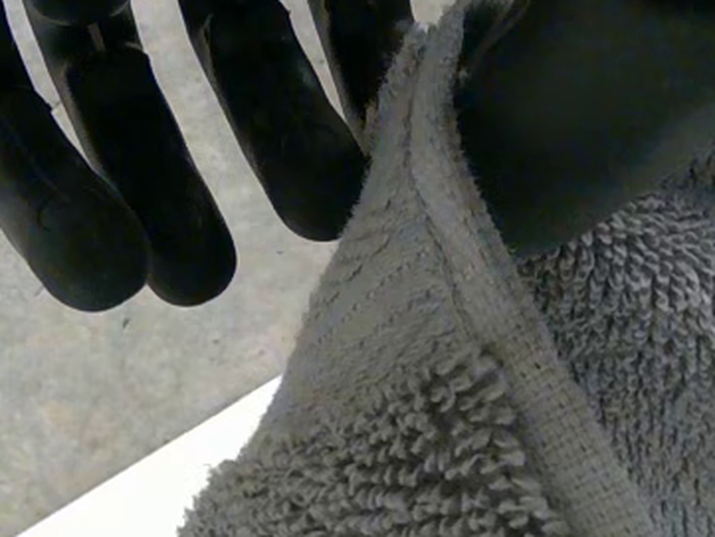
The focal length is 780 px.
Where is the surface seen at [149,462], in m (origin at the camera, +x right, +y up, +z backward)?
(-0.158, -0.147, -0.575)

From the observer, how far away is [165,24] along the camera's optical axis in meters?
0.568

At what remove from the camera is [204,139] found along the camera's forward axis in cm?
58.6

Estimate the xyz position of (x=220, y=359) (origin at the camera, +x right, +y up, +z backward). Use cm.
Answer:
(-10.8, -7.2, -60.5)

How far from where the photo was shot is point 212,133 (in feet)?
1.928

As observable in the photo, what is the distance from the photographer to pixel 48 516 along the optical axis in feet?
1.852

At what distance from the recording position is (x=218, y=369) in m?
0.605

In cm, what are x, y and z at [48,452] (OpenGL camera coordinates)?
(-23.2, -13.8, -56.3)

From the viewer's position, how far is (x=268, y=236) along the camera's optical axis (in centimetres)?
61.1

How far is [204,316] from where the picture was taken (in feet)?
1.961

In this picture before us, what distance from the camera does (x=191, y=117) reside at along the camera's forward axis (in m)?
0.581

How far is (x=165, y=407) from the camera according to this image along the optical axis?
1.942 ft
